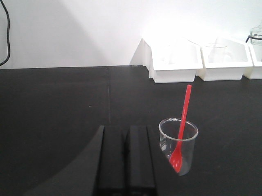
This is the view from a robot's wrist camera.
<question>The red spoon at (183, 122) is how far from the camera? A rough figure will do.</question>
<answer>32 cm</answer>
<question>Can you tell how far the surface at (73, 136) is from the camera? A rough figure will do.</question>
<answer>40 cm</answer>
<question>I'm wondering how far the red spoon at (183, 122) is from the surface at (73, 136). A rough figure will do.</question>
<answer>21 cm</answer>
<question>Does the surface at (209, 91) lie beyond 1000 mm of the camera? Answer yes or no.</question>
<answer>no</answer>
